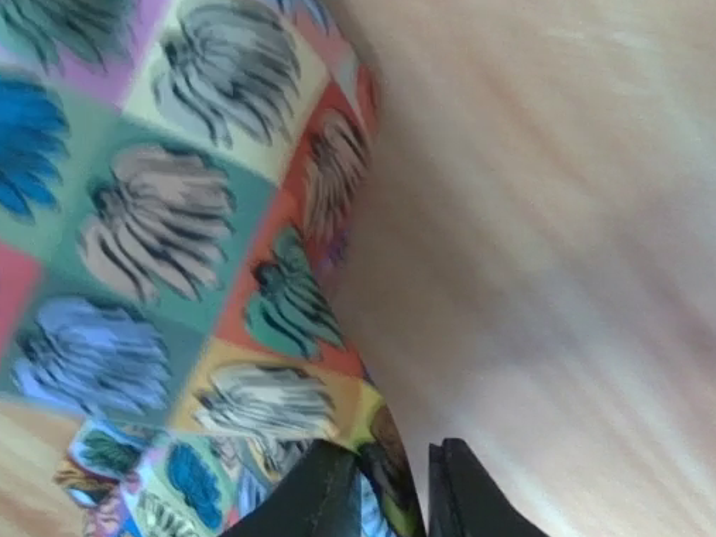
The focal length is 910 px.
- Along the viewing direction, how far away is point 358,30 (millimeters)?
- around 127 millimeters
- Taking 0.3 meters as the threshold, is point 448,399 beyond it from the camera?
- no
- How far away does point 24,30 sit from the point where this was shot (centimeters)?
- around 12.6 centimeters
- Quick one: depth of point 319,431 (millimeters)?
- around 129 millimeters
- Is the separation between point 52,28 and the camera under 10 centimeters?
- no
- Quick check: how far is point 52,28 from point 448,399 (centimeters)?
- around 9.3 centimeters
